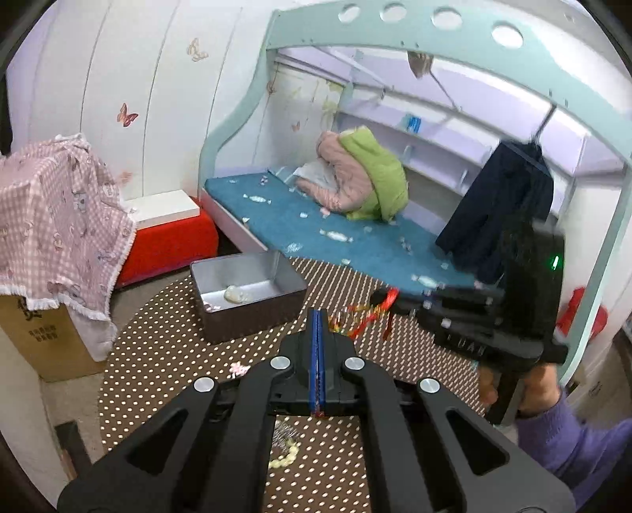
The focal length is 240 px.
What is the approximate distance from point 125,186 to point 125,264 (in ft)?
1.52

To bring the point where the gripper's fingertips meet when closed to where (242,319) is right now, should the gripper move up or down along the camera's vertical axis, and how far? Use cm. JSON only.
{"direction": "down", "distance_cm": 4.6}

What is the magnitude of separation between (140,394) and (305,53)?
1886 millimetres

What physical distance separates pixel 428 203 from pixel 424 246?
40.9cm

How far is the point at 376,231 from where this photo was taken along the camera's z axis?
140.1 cm

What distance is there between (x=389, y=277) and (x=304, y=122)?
1378mm

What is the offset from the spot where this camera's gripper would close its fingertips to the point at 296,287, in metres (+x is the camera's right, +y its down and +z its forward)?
(-0.029, 0.014, 0.224)

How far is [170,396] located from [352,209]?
1351 mm

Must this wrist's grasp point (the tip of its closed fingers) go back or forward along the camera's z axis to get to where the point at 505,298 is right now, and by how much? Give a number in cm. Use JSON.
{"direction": "forward", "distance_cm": 2.8}

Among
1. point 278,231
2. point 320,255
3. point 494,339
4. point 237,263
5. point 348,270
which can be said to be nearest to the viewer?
point 494,339

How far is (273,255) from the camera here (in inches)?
14.87

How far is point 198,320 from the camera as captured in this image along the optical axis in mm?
305

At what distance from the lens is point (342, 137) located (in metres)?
1.37

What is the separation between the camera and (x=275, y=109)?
1.46m

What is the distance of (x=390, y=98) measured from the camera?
1.57 metres

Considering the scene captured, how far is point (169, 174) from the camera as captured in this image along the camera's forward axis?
3.952ft

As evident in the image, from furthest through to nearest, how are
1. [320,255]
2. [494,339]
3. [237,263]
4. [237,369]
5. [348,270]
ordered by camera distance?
[320,255] > [348,270] > [237,263] > [237,369] > [494,339]

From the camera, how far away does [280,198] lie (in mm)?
1433

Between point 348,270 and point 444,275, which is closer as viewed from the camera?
point 348,270

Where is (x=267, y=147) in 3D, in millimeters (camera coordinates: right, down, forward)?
(-354, -769, 1613)

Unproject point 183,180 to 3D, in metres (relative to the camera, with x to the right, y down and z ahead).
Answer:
(-0.826, -0.459, 1.304)

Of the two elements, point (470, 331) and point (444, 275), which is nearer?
point (470, 331)

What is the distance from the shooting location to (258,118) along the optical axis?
142.2 centimetres

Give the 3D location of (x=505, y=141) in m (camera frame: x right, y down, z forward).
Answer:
(0.996, -0.592, 0.877)

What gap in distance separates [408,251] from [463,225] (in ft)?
1.17

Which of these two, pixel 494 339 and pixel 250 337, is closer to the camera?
pixel 494 339

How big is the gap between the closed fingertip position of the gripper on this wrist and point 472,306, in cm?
14.8
